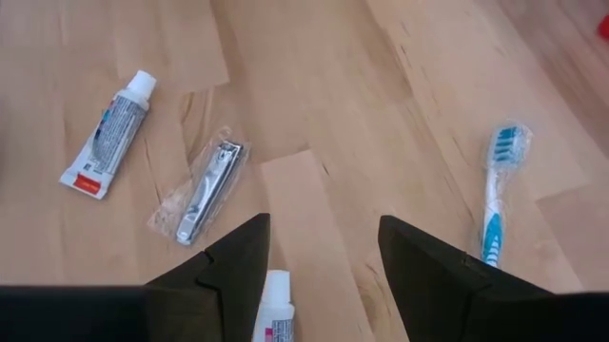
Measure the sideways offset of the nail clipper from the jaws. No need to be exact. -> Something like 81 millimetres to the left.
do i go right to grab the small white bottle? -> No
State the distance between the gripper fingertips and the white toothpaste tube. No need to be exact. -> Approximately 202 millimetres.
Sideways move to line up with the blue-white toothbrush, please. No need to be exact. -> Around 124 millimetres to the right.
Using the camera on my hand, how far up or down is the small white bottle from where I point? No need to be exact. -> You need 85 millimetres down.
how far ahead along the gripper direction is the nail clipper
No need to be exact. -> The nail clipper is 103 millimetres ahead.
